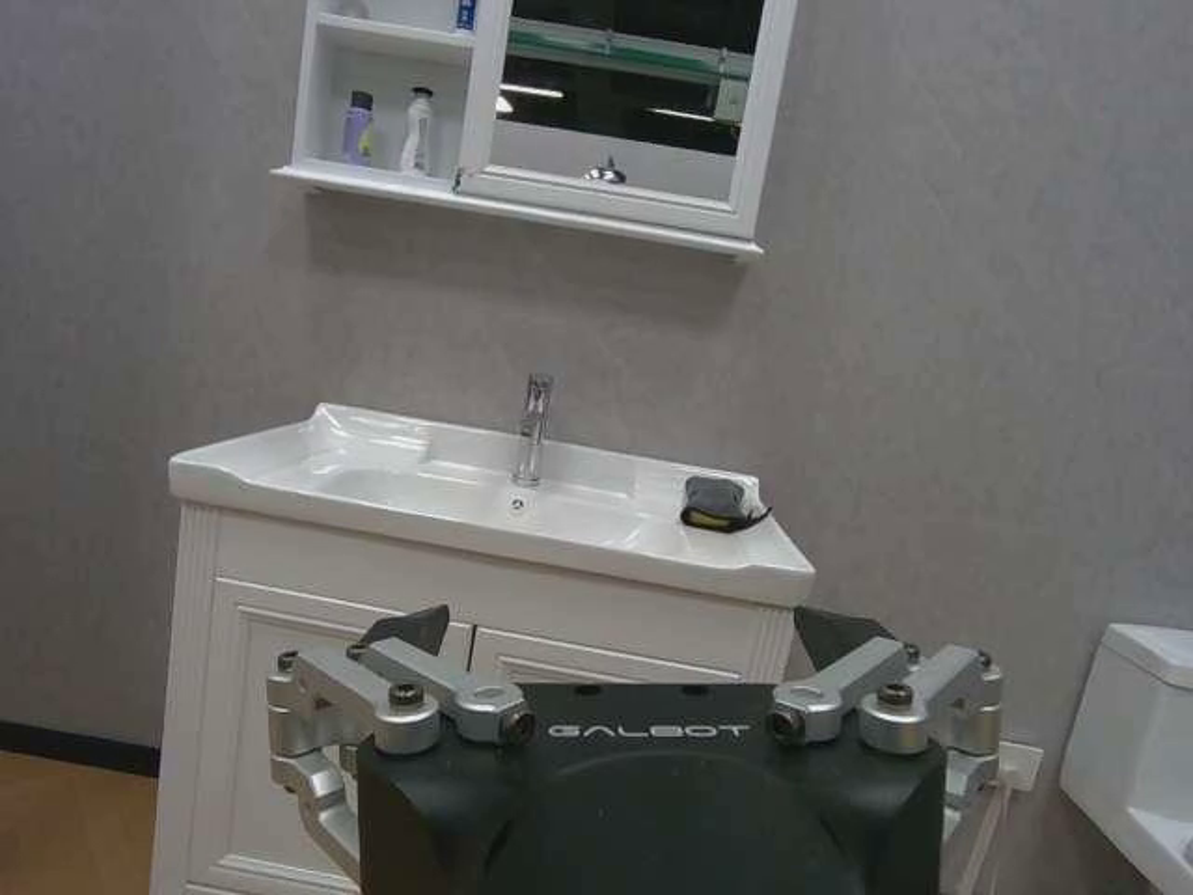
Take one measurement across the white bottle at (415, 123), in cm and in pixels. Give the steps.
Physical span ~ 12.9 cm
Endpoints: (414, 172), (417, 88)
Span in the image = sqrt((417 - 414)**2 + (172 - 88)**2) = 84 px
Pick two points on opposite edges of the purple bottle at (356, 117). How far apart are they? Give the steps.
Physical span ~ 10.8 cm
Endpoints: (356, 92), (356, 163)
Span in the image = 163 - 92 = 71 px
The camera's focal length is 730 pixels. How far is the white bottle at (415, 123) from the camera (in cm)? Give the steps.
Distance from the camera = focal length * physical span / span in the image = 730 * 12.9 / 84 = 112.1 cm
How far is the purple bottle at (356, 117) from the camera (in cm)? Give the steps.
Distance from the camera = focal length * physical span / span in the image = 730 * 10.8 / 71 = 111.0 cm
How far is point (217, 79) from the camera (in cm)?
112.9
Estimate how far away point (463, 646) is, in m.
0.824
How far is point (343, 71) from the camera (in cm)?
113.5
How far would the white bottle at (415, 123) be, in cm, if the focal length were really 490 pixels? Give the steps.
Distance from the camera = focal length * physical span / span in the image = 490 * 12.9 / 84 = 75.2 cm
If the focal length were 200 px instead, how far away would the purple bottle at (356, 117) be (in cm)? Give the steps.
Distance from the camera = focal length * physical span / span in the image = 200 * 10.8 / 71 = 30.4 cm
